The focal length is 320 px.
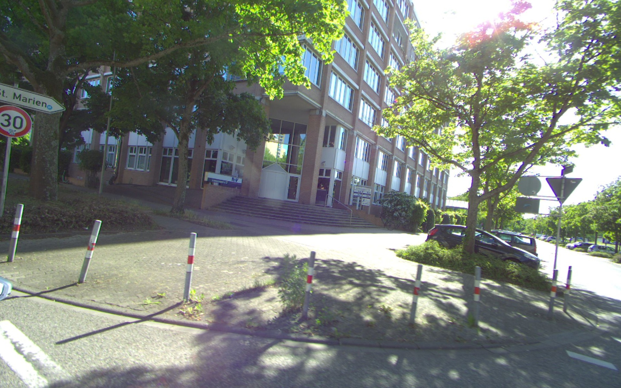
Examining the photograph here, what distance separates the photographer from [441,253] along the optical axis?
10580 millimetres

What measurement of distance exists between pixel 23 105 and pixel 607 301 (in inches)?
600

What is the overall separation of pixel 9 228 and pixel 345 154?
2393 cm

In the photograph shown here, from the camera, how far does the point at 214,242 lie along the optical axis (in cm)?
825

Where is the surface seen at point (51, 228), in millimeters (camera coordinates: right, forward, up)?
(-5554, 6805, -525)

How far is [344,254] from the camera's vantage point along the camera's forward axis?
950 cm

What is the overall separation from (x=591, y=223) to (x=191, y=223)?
5788cm

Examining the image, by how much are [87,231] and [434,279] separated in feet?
27.2

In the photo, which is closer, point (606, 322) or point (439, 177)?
point (606, 322)

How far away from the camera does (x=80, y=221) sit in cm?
733

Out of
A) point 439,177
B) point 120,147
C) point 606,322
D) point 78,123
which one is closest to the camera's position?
point 606,322

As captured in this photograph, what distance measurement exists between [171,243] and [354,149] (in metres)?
21.8

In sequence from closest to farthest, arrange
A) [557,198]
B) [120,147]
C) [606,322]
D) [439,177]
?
[606,322] → [557,198] → [120,147] → [439,177]

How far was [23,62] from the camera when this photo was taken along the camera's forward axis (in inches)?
302

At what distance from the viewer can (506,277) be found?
952cm

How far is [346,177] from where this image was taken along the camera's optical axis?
88.9ft

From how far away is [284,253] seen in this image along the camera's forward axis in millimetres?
8103

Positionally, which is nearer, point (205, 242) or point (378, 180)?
point (205, 242)

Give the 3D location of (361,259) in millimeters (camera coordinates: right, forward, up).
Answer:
(1438, 9213, -1582)

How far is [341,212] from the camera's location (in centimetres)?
2325

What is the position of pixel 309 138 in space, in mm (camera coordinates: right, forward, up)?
(-176, 22748, 4395)

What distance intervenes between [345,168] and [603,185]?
127 feet

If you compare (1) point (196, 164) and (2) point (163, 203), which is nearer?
(2) point (163, 203)
